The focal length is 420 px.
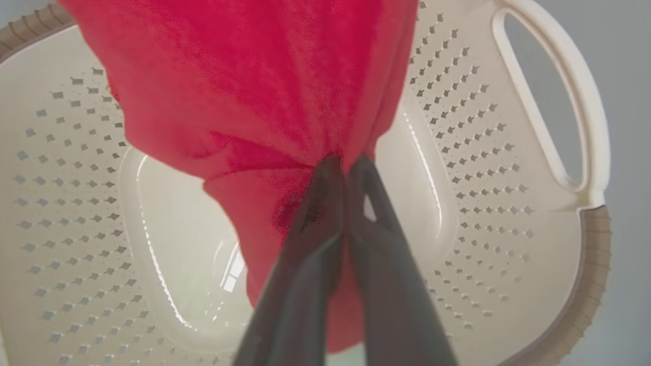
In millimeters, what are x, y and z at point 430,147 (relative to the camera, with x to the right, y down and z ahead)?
(88, -30, 347)

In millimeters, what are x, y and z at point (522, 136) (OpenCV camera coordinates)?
(121, -29, 248)

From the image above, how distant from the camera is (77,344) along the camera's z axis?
0.783 ft

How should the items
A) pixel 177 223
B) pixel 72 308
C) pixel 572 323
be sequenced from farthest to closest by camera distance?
pixel 177 223 → pixel 72 308 → pixel 572 323

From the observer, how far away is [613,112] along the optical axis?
0.35 m

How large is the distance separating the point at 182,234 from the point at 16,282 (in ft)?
0.42

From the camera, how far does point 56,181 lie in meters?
0.25

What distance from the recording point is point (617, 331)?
1.135 ft

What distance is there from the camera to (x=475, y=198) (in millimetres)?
318

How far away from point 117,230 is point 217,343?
0.363ft

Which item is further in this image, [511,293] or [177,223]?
[177,223]

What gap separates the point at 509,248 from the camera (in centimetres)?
27.4

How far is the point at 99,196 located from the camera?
0.28 meters

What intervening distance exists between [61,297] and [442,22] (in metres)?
0.27

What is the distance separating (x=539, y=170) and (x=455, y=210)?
0.11 metres

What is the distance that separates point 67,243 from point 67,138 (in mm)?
61

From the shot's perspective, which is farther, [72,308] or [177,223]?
[177,223]

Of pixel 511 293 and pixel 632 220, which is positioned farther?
pixel 632 220

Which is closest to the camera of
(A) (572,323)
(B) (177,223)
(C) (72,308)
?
(A) (572,323)

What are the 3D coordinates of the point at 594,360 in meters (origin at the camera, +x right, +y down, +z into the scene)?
(0.226, 0.150, 0.347)

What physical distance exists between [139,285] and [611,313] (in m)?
0.38

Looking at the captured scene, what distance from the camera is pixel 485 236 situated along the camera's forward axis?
1.003ft

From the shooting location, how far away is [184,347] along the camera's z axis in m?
0.31
